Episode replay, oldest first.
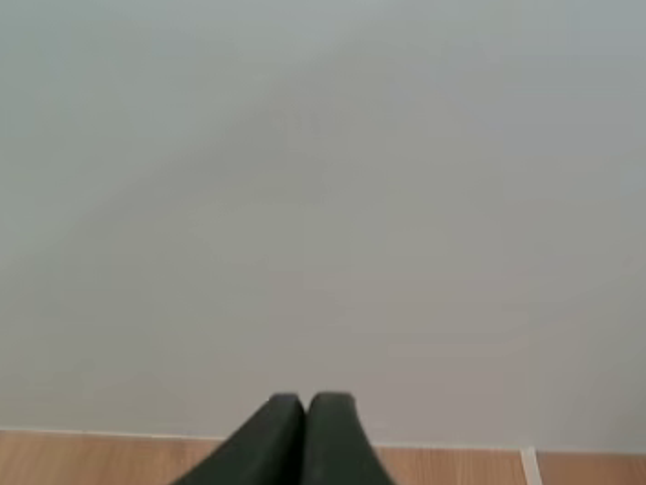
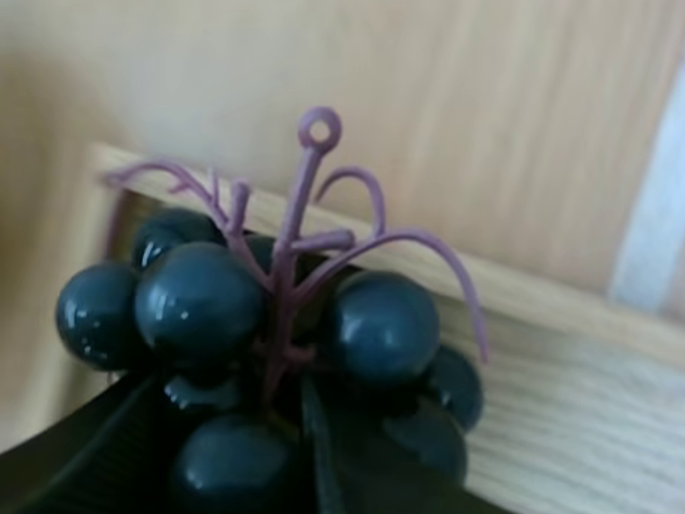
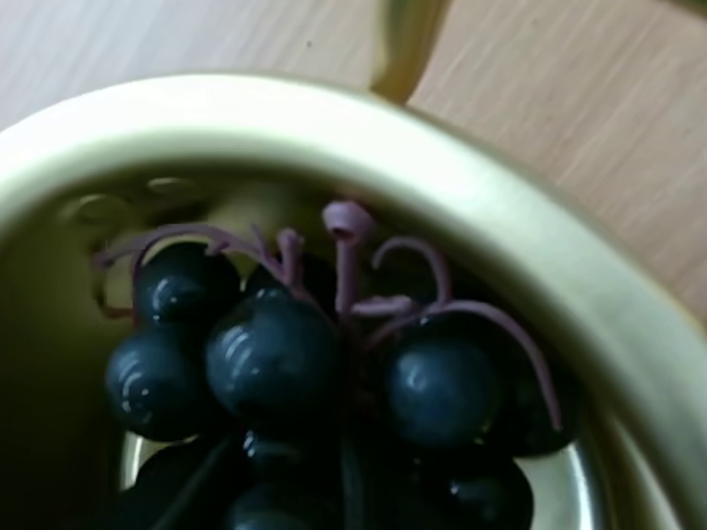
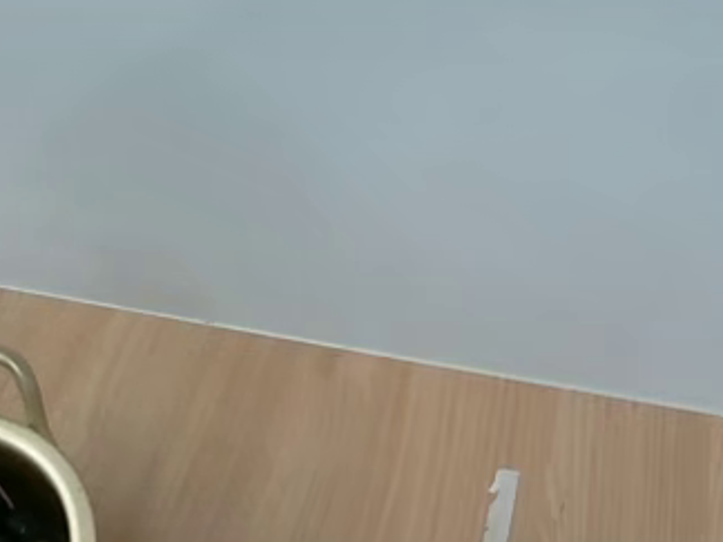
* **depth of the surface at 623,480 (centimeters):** 42.8
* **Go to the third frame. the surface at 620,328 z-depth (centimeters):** 5.8
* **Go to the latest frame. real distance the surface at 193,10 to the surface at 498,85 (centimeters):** 12.3
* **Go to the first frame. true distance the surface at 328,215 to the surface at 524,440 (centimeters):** 25.1
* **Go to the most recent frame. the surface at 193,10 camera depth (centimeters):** 35.6
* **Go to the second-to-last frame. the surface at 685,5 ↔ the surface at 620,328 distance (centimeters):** 9.8
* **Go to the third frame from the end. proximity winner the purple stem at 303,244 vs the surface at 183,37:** purple stem at 303,244
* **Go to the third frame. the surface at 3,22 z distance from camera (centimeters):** 19.3
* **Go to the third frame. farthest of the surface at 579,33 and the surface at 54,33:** surface at 54,33
